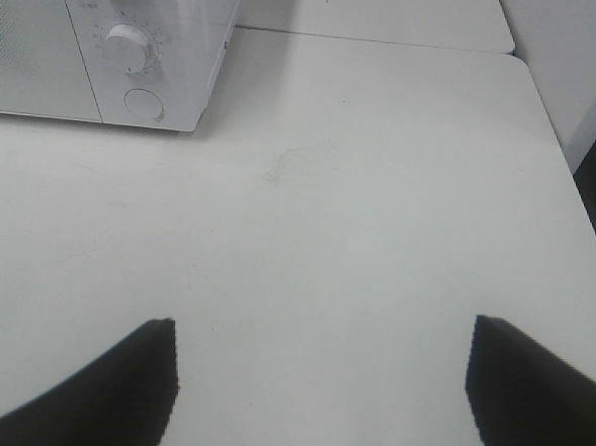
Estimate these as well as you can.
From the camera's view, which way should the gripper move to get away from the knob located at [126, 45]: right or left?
right
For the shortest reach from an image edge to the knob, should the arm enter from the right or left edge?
left
